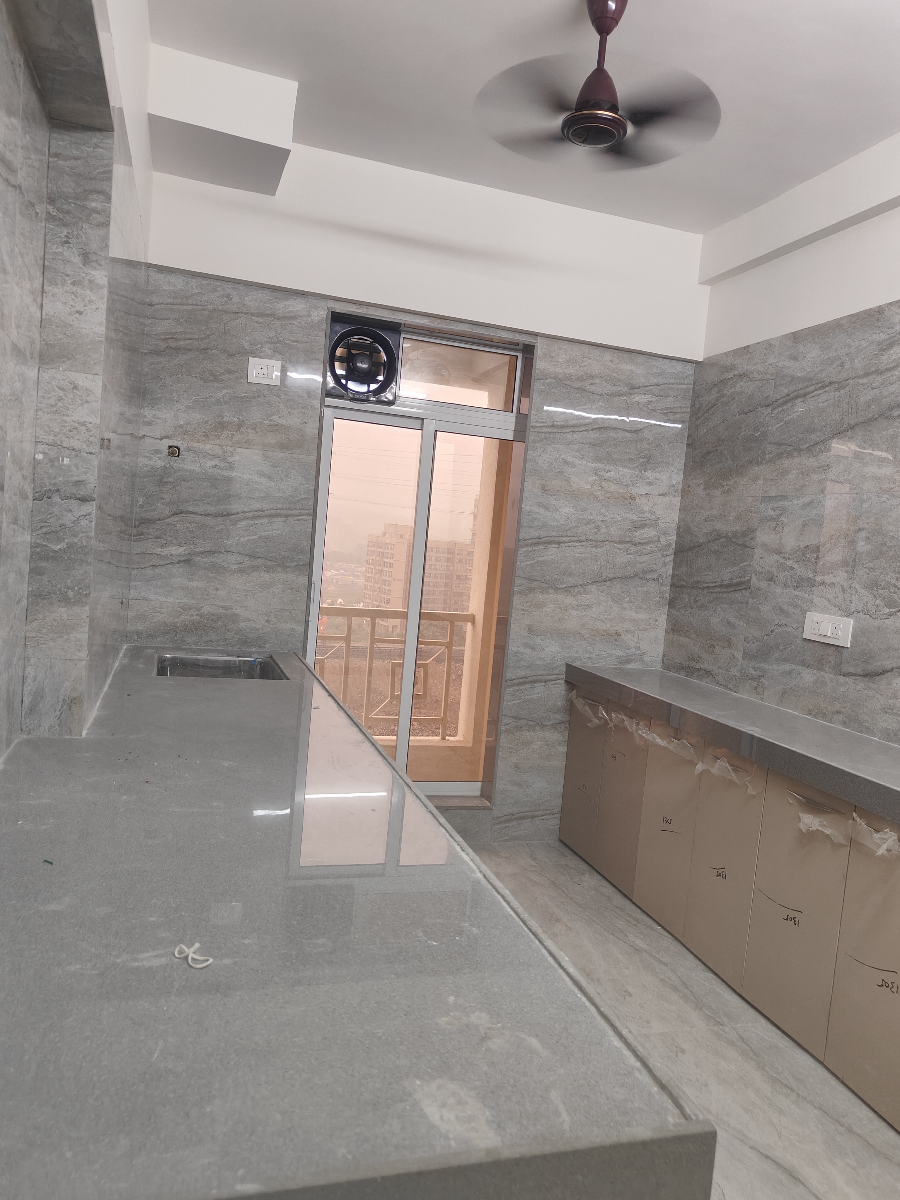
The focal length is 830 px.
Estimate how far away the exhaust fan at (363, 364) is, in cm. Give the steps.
Edges: (350, 316), (350, 399)
Real span ≈ 34.3 cm
Apparent span = 399 - 316 = 83 px
Depth = focal length · real span / apparent span = 830 · 34.3 / 83 = 343.0 cm
